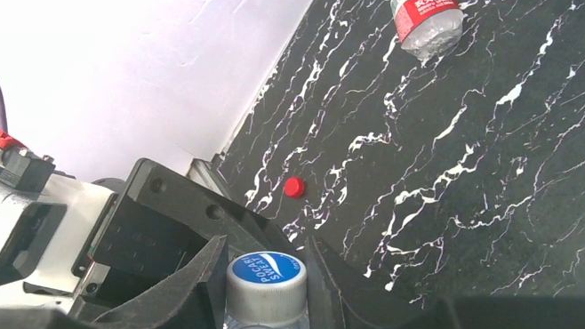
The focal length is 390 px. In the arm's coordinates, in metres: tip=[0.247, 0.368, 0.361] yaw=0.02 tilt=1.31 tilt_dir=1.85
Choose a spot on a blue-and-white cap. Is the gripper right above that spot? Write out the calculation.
Blue-and-white cap: at (267, 285)
Spot straight below the gripper: (510, 289)
Offset right in the picture ≈ 0.011 m (as if seen from straight overhead; perspective puts the point's pixel left of the landing spot)
Offset up in the picture ≈ -0.017 m
Picture right, in the arm's axes = (cos(yaw), sin(yaw)) = (cos(0.02), sin(0.02)) = (1.000, 0.020)
Picture up, in the arm's axes = (-sin(yaw), cos(yaw)) = (-0.020, 1.000)
Move = offset right × picture right + offset up × picture up = 0.011 × (1.000, 0.020) + (-0.017) × (-0.020, 1.000) = (0.011, -0.017) m
Target = tip + move = (0.247, 0.368) + (0.011, -0.017) = (0.258, 0.351) m
Distance to move = √(0.011² + (-0.017)²) = 0.02025 m
Lined up (within 0.02 m)? 0.02025 ≥ 0.02, so no
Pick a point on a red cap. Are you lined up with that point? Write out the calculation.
Red cap: at (294, 187)
Spot straight below the gripper: (510, 289)
Offset right in the picture ≈ -0.262 m
Offset up in the picture ≈ 0.172 m
Picture right, in the arm's axes = (cos(yaw), sin(yaw)) = (cos(0.02), sin(0.02)) = (1.000, 0.020)
Picture up, in the arm's axes = (-sin(yaw), cos(yaw)) = (-0.020, 1.000)
Move = offset right × picture right + offset up × picture up = -0.262 × (1.000, 0.020) + 0.172 × (-0.020, 1.000) = (-0.265, 0.167) m
Target = tip + move = (0.247, 0.368) + (-0.265, 0.167) = (-0.018, 0.535) m
Distance to move = √((-0.265)² + 0.167²) = 0.313 m
Lined up (within 0.02 m)? 0.313 ≥ 0.02, so no
